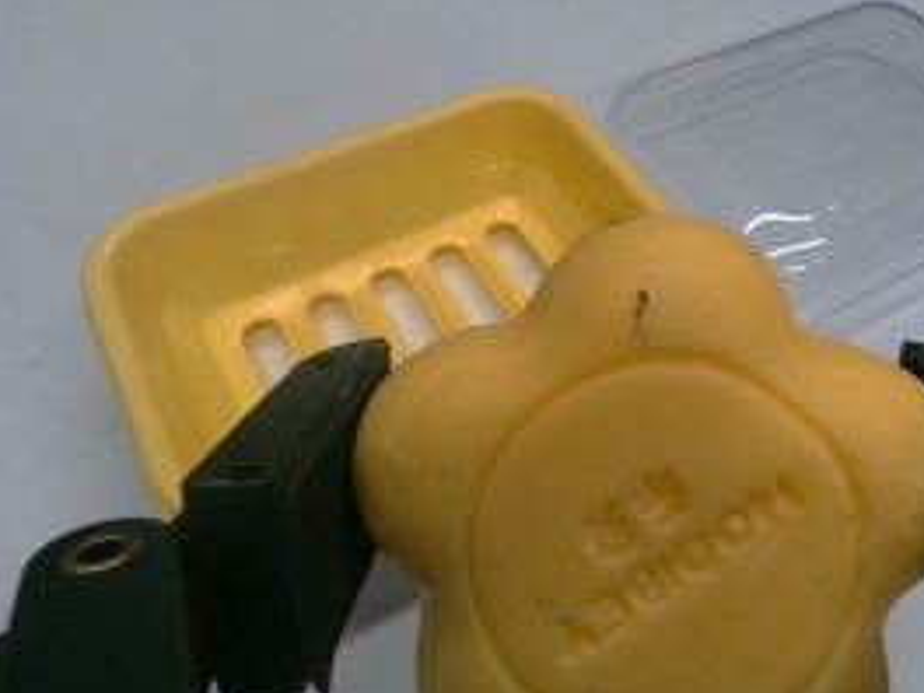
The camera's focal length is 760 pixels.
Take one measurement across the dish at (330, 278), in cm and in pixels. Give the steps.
Actual size ≈ 12.9 cm
Edge pixels: (112, 385), (579, 116)
Size in the image = √((579 - 112)² + (385 - 116)²) = 539 px
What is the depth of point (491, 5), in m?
0.29
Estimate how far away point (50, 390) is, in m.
0.19
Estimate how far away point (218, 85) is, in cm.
26.0
